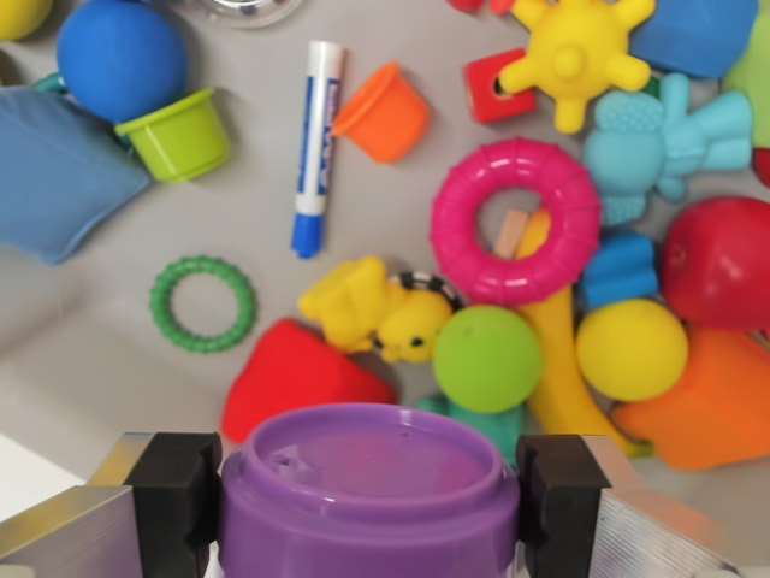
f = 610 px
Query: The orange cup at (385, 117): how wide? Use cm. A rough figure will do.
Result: 4 cm
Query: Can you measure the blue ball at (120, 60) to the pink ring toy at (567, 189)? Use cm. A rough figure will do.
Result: 23 cm
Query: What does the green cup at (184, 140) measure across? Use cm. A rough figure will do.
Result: 5 cm
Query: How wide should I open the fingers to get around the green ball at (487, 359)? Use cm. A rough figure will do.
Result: 6 cm
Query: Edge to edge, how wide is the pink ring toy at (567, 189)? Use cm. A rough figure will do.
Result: 9 cm
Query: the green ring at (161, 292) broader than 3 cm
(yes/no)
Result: Yes
